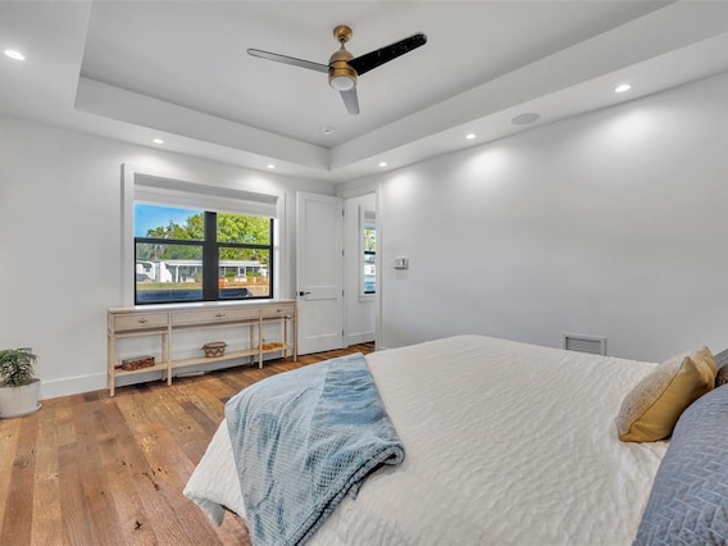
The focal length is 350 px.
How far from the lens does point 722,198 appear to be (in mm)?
2337

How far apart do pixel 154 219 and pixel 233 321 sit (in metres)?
1.43

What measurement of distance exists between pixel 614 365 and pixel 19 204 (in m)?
4.59

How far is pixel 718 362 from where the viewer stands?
51.0 inches

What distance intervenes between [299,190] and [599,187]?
3504 millimetres

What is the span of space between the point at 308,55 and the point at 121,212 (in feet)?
8.09

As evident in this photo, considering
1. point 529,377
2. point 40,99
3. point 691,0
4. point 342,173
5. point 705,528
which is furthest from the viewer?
point 342,173

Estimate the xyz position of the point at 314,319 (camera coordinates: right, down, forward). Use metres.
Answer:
(-0.69, 0.66, 4.88)

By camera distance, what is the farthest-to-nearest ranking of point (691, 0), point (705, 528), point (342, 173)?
1. point (342, 173)
2. point (691, 0)
3. point (705, 528)

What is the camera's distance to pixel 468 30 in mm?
2329

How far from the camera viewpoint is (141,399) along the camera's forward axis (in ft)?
10.4

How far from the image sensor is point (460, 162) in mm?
3820

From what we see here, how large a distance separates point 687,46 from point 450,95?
1.66 m

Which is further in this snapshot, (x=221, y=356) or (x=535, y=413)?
(x=221, y=356)

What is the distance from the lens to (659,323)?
257 centimetres

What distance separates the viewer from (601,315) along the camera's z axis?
9.30 ft

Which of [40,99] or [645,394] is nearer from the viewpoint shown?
[645,394]

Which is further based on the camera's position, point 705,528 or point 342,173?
point 342,173

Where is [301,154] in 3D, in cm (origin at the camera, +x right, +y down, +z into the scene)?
(-77, -148, 433)

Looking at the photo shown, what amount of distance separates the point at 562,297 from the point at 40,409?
14.9 feet

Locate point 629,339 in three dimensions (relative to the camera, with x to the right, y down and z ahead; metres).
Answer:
(2.08, 0.52, 2.70)

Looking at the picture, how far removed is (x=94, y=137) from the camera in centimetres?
339

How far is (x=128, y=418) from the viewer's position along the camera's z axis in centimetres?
274
